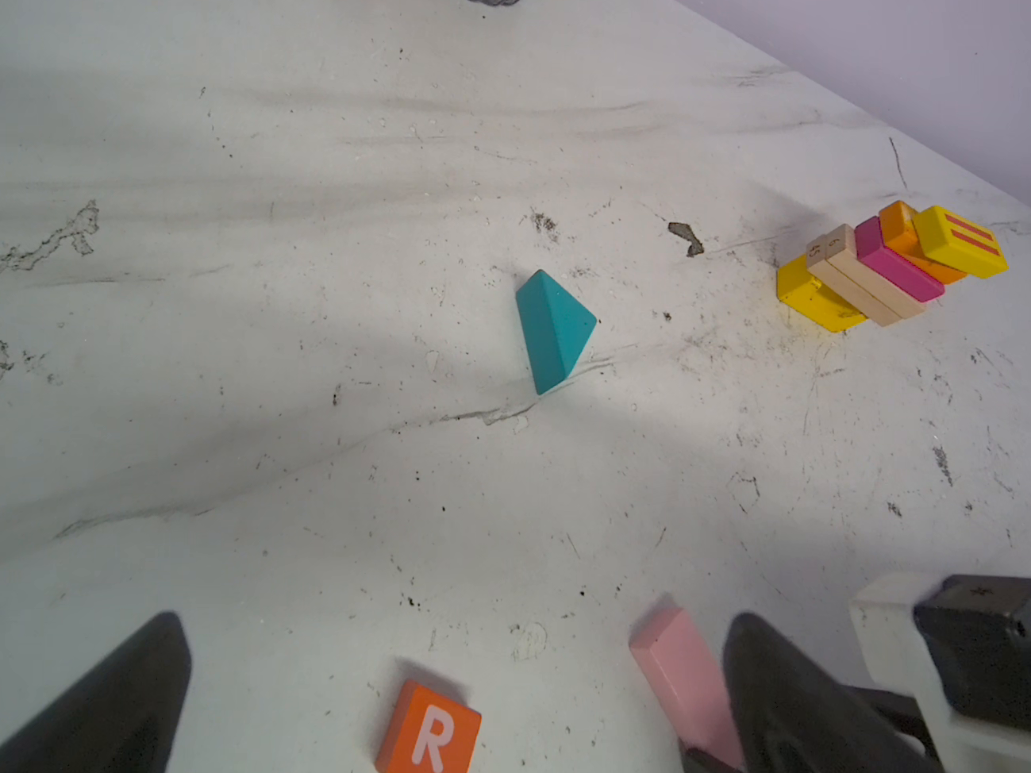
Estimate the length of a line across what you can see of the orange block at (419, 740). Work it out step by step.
Physical span: about 3.3 cm
Edge pixels: (388, 729), (471, 758)
Span in the image = sqrt((471 - 388)^2 + (758 - 729)^2) = 88 px
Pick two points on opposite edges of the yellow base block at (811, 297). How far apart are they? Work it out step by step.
Physical span: about 6.5 cm
Edge pixels: (781, 267), (844, 330)
Span in the image = sqrt((844 - 781)^2 + (330 - 267)^2) = 89 px
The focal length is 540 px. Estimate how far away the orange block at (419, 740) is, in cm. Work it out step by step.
Distance = focal length * physical span / span in the image = 540 * 3.3 / 88 = 20.2 cm
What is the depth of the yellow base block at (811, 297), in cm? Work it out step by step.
Distance = focal length * physical span / span in the image = 540 * 6.5 / 89 = 39.4 cm
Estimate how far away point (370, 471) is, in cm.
24.1
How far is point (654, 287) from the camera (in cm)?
35.6
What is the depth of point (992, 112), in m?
0.60
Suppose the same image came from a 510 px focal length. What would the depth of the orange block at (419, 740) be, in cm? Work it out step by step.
Distance = focal length * physical span / span in the image = 510 * 3.3 / 88 = 19.1 cm
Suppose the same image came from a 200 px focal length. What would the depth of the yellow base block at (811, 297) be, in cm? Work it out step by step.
Distance = focal length * physical span / span in the image = 200 * 6.5 / 89 = 14.6 cm
